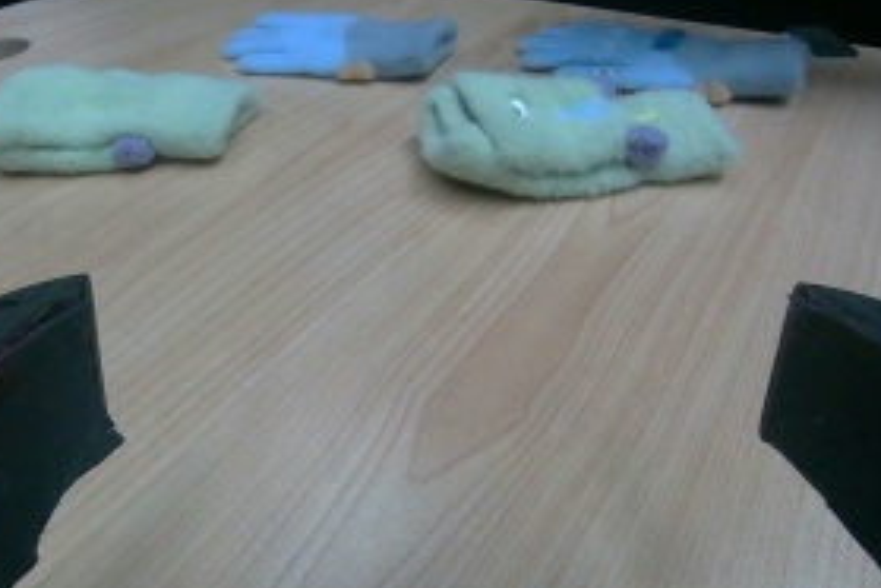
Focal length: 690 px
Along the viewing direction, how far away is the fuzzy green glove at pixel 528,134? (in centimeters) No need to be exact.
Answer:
About 24 centimeters.
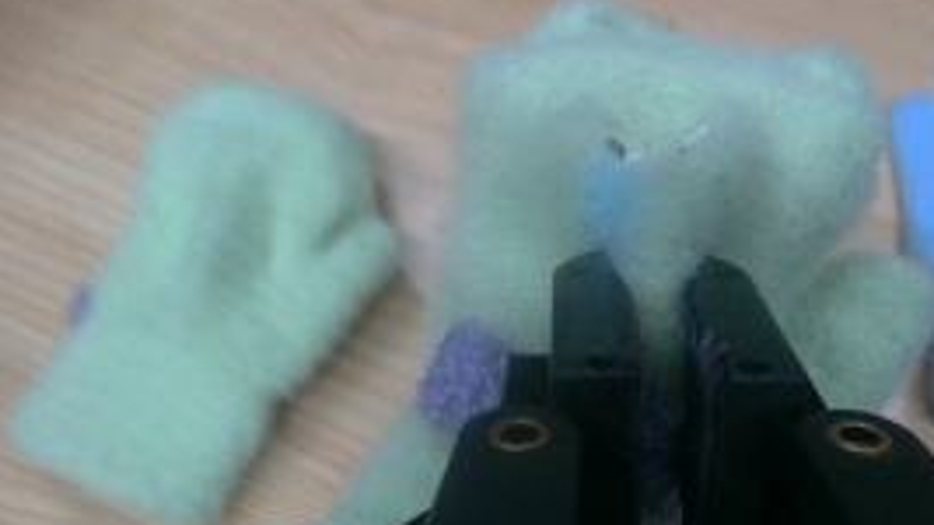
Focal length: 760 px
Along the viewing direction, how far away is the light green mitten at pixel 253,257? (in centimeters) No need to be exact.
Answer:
About 19 centimeters.
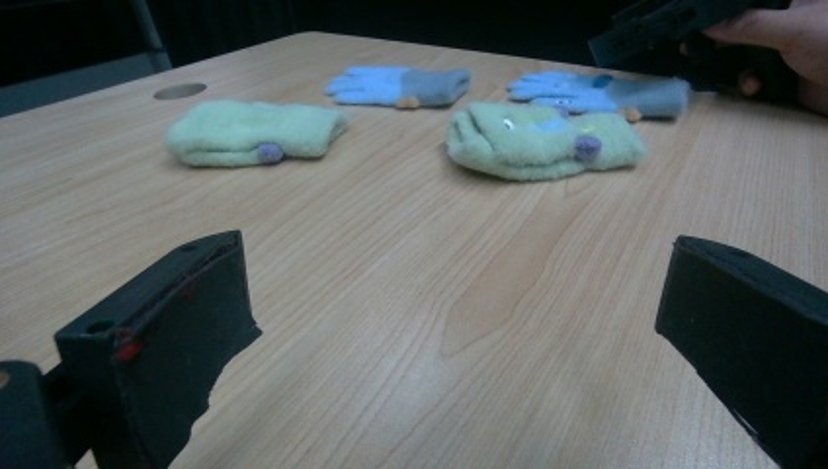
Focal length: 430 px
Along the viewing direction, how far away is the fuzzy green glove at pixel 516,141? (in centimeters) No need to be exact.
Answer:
About 24 centimeters.
